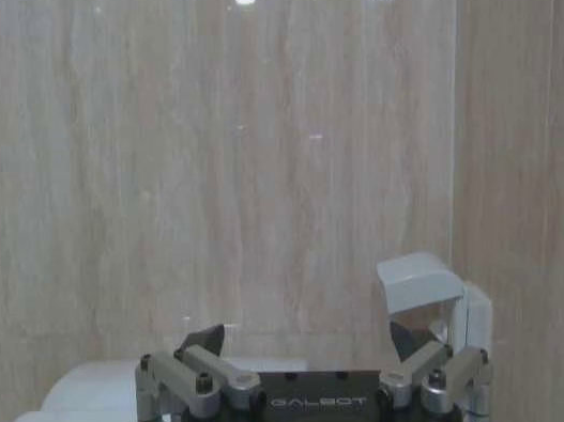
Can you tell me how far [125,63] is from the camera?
656 mm

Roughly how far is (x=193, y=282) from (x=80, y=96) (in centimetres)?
33.3

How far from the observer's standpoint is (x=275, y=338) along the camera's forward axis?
66.8 centimetres

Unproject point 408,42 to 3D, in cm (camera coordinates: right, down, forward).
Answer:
(22.3, -22.2, 61.1)

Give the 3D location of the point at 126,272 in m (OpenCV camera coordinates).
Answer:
(-0.300, 0.091, 0.686)

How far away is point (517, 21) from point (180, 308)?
25.14 inches

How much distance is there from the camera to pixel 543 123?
381 mm

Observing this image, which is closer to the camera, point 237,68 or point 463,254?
point 463,254

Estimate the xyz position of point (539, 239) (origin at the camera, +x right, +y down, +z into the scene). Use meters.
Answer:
(0.296, 0.025, 0.385)

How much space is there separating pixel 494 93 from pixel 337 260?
12.64 inches

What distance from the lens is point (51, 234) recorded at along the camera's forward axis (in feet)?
2.273

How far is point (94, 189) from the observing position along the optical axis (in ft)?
2.225

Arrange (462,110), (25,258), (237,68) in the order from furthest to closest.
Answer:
(25,258), (237,68), (462,110)

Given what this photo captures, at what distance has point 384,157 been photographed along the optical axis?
0.628 meters

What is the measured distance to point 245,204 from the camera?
2.151 ft

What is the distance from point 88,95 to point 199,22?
0.233 meters

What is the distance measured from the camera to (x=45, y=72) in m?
0.673

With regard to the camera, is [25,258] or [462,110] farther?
[25,258]

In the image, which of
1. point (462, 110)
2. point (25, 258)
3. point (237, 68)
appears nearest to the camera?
point (462, 110)

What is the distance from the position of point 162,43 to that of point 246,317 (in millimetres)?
410

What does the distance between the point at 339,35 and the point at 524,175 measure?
0.347m

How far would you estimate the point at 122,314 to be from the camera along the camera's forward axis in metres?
0.692
